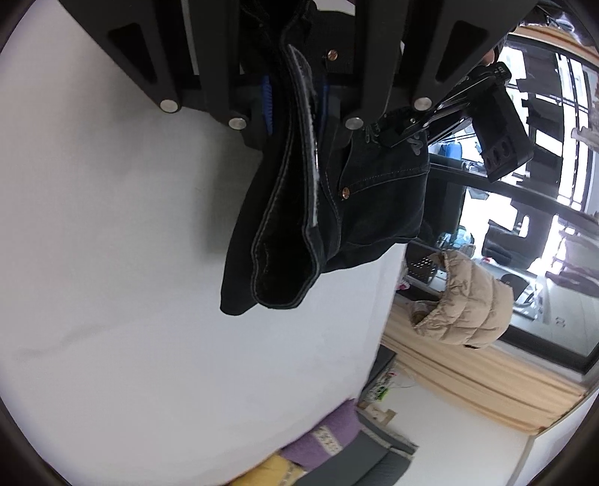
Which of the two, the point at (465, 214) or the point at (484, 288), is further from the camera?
point at (465, 214)

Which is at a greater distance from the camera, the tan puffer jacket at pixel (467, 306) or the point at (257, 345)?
tan puffer jacket at pixel (467, 306)

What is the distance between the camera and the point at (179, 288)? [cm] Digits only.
21.3

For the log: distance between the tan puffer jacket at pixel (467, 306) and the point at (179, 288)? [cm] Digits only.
143.7

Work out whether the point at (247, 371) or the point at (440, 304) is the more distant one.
point at (440, 304)

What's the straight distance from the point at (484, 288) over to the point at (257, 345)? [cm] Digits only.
134.6

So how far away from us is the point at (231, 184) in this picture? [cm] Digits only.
22.0

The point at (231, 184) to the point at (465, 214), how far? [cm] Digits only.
302.3

